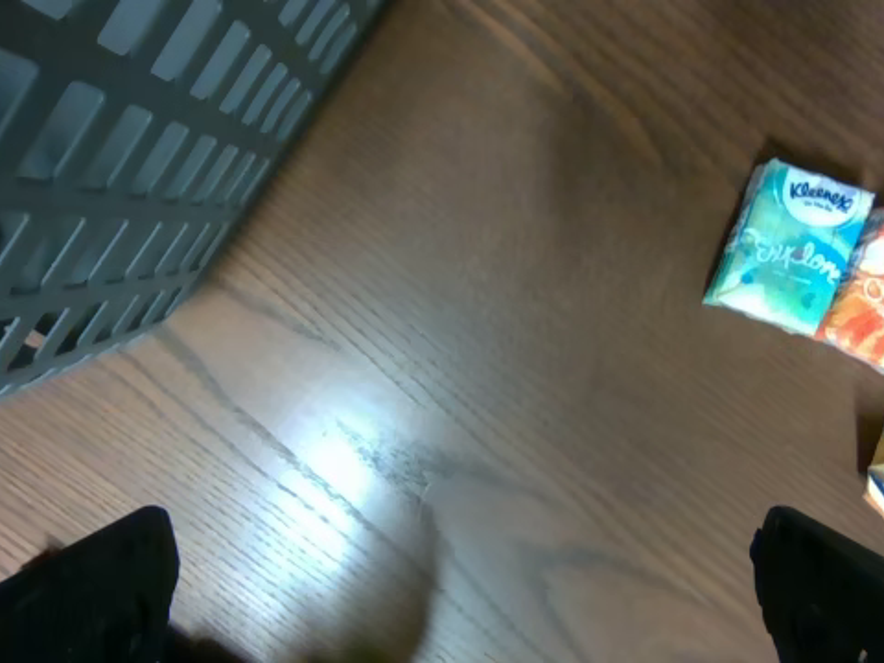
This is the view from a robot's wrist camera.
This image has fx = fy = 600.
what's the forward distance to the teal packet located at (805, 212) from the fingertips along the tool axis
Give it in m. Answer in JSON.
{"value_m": 0.208}

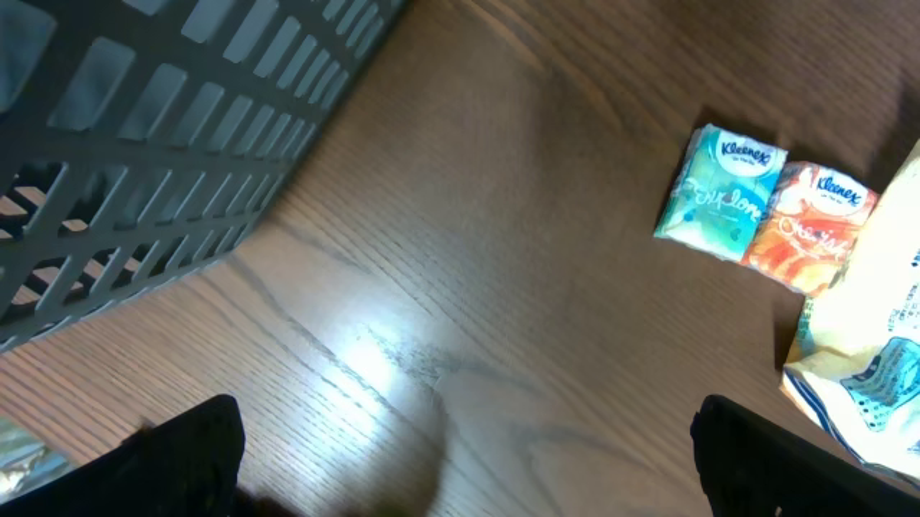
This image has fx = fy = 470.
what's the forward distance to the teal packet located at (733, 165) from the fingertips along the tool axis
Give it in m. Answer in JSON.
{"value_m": 0.207}

